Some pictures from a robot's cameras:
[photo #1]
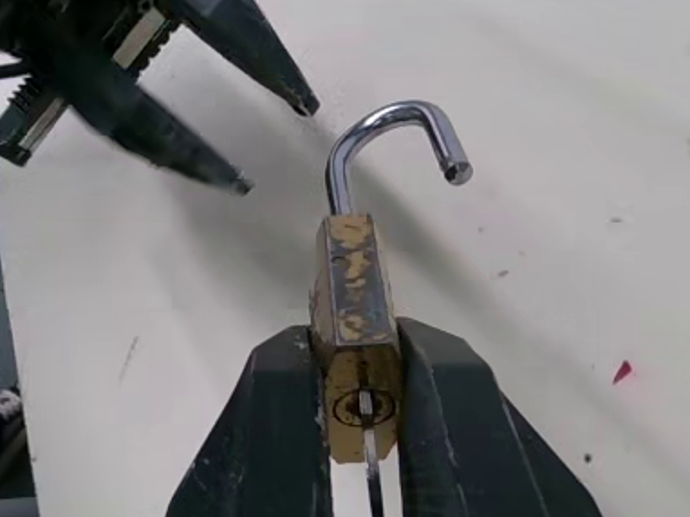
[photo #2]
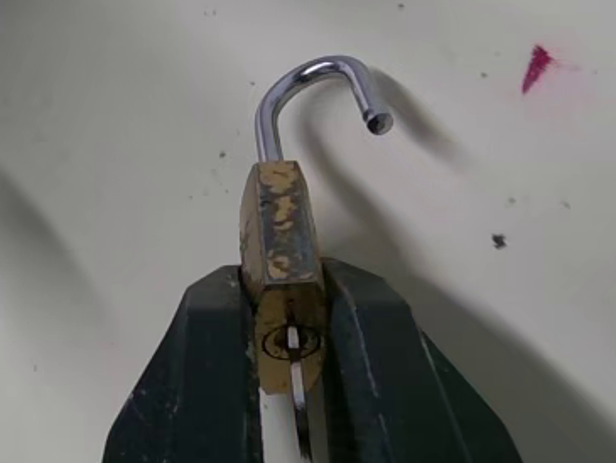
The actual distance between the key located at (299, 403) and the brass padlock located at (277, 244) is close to 1 inch.
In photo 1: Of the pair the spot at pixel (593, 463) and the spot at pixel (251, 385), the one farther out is the spot at pixel (593, 463).
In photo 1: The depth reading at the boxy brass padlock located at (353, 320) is 4 inches.
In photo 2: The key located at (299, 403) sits 4 inches from the camera.
